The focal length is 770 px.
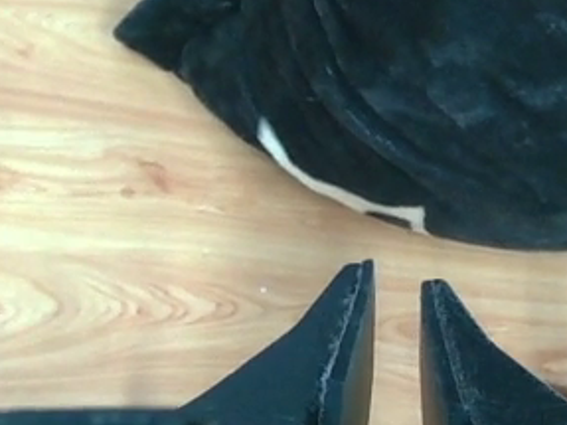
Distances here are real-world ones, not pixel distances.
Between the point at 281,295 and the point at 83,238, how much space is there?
123 millimetres

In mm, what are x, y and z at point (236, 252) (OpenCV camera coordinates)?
(-28, 25, 495)

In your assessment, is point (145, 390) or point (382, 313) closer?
point (145, 390)

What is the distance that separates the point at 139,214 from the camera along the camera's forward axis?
1.613 ft

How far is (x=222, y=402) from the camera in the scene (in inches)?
3.38

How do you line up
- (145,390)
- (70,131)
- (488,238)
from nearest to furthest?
(488,238) < (145,390) < (70,131)

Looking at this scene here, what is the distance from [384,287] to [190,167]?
14.7 cm

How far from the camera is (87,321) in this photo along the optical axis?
469 mm

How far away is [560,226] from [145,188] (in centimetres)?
25.5

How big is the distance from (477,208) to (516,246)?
0.054m

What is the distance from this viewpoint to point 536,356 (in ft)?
1.670

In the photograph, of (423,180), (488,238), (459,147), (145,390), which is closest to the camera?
(459,147)

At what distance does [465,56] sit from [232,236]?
0.233m

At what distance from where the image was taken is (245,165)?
513mm

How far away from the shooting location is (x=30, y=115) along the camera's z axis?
498 millimetres

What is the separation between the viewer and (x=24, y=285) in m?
0.469

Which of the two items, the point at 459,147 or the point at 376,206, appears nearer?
the point at 459,147

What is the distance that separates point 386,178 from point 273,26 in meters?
0.099

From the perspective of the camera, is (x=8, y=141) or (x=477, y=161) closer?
(x=477, y=161)

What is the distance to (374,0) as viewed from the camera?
327 millimetres

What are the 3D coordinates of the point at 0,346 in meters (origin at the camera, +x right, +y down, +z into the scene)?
(-0.156, 0.075, 0.457)

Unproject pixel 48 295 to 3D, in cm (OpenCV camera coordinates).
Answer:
(-13.4, 4.8, 46.9)

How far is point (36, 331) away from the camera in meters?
0.463
